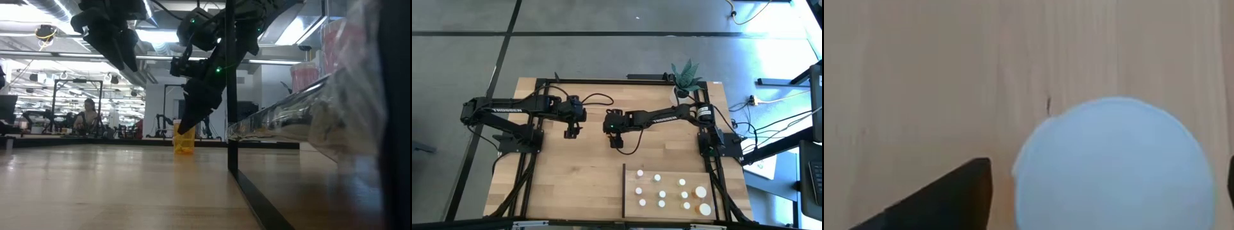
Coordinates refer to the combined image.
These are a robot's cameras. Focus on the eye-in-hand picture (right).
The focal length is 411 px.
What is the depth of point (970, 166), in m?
0.099
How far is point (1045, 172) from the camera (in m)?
0.087
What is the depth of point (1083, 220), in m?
0.086
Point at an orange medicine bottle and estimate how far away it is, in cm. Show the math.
Position in the image: (1113, 203)
Endpoints: (1014, 203), (1212, 203)
Apparent span = 1212 - 1014 = 198 px
Actual span ≈ 4.3 cm
Distance from the camera = focal length × actual span / apparent span = 411 × 4.3 / 198 = 8.9 cm
